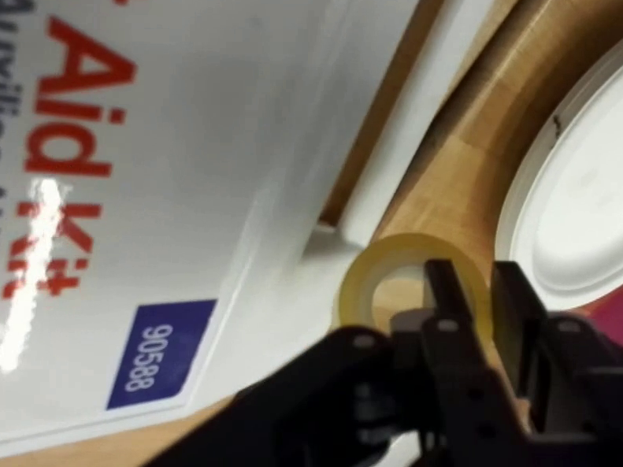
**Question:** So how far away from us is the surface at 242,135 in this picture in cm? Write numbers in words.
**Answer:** thirteen centimetres

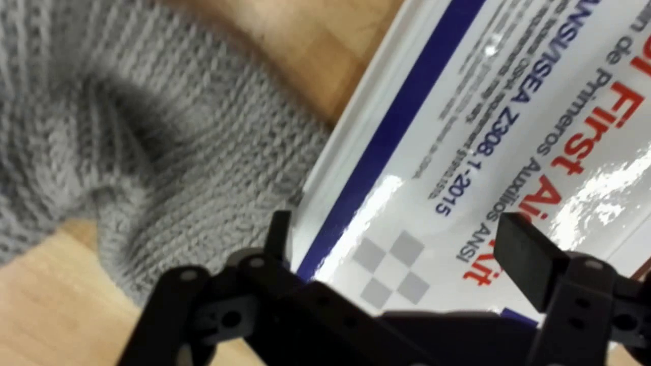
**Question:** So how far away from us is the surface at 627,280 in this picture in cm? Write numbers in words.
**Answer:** twelve centimetres

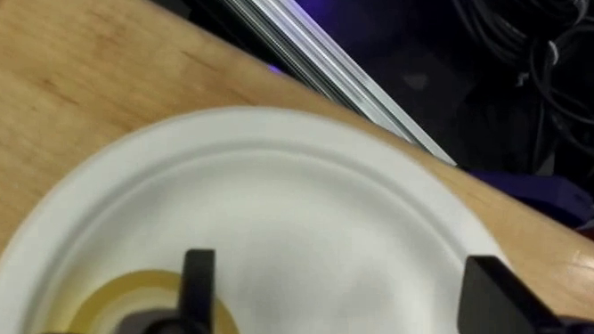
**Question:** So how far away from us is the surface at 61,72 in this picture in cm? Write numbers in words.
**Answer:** twenty centimetres

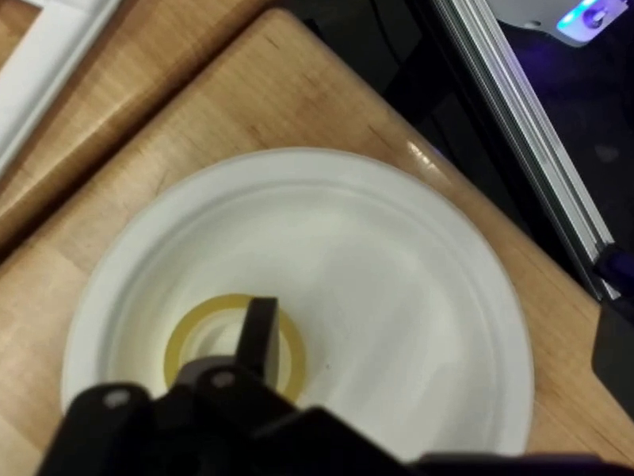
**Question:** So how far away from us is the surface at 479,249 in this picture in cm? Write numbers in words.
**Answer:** twenty centimetres

